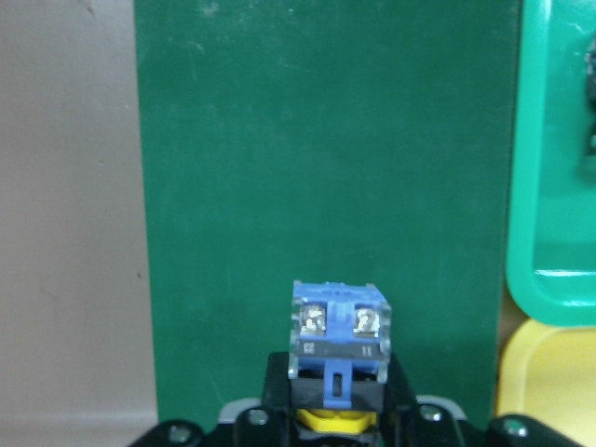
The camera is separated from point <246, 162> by 17.2 centimetres.
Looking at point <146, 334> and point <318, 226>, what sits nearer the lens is point <318, 226>.
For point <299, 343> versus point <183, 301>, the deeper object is point <183, 301>.
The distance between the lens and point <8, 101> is 23.3 centimetres.
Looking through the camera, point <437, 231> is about 18.1 centimetres away.
